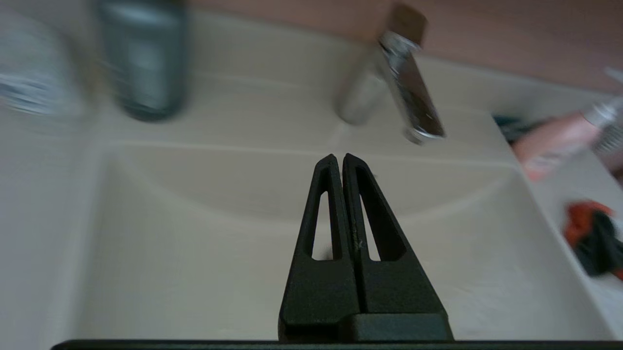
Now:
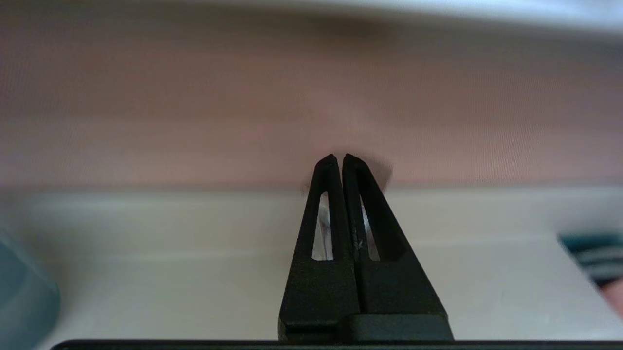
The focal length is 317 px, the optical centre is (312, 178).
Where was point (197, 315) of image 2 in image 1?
[269, 117]
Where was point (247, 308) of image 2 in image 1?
[302, 119]
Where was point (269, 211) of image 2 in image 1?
[324, 53]
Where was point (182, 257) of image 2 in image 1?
[251, 80]
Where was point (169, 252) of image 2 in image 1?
[243, 74]
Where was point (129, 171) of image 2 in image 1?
out of view
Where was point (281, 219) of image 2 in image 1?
[330, 62]
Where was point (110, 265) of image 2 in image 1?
[198, 76]
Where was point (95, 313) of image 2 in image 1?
[197, 103]
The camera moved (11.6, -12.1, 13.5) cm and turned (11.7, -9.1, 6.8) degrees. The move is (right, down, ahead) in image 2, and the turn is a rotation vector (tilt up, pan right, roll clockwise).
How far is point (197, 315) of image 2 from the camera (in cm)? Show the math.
In image 1: (269, 117)
Lens distortion: small
With the camera's turn undone = (269, 117) rotated by (-11.7, 9.1, -6.8) degrees = (317, 185)
Parallax in y = 185 - 315 = -130 px
Pixels from centre = 185 - 178 = 7 px
Depth = (focal length * move down - pixels from centre * move ahead) / parallax = (317 * (-12.1) - 7 * 13.5) / (-130) = (-3835.7 - 94.5) / (-130) = -3930.2 / (-130) = 30.2 cm
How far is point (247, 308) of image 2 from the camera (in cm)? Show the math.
In image 1: (302, 119)
Lens distortion: small
With the camera's turn undone = (302, 119) rotated by (-11.7, 9.1, -6.8) degrees = (349, 183)
Parallax in y = 183 - 308 = -125 px
Pixels from centre = 183 - 178 = 5 px
Depth = (focal length * move down - pixels from centre * move ahead) / parallax = (317 * (-12.1) - 5 * 13.5) / (-125) = (-3835.7 - 67.5) / (-125) = -3903.2 / (-125) = 31.2 cm
